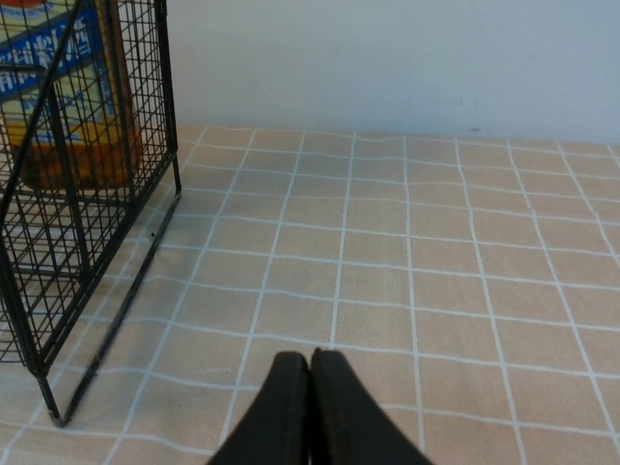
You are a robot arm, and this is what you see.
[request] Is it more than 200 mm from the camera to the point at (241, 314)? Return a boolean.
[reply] True
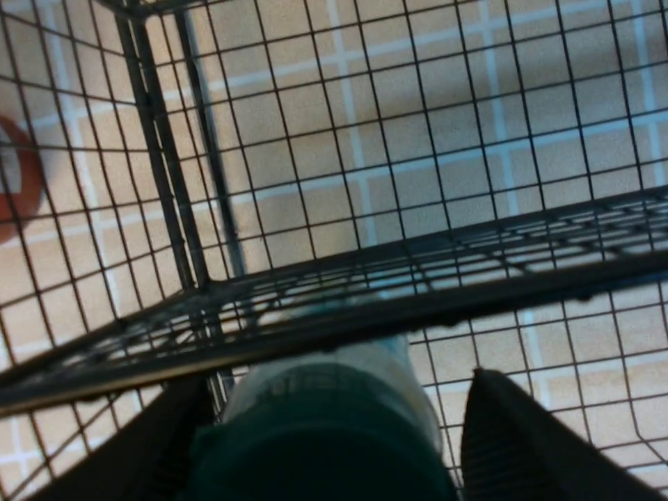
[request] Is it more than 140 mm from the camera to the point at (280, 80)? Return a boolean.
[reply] True
